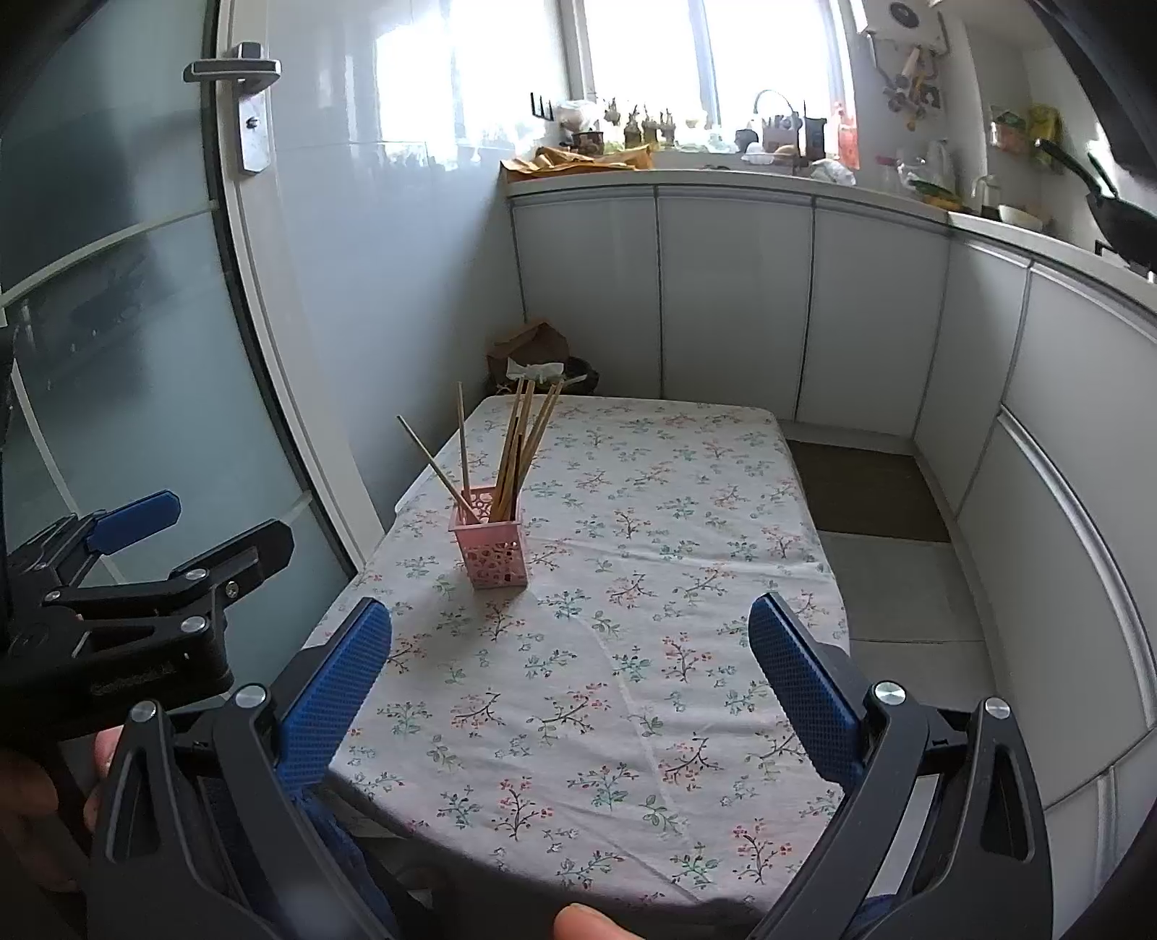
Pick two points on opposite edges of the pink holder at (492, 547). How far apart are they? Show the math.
Actual size ≈ 11.8 cm
Edge pixels: (481, 487), (492, 587)
Size in pixels = √((492 − 481)² + (587 − 487)²) = 101 px
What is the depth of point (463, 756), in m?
0.341
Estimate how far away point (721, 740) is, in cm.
33.1
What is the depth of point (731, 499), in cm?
60.0
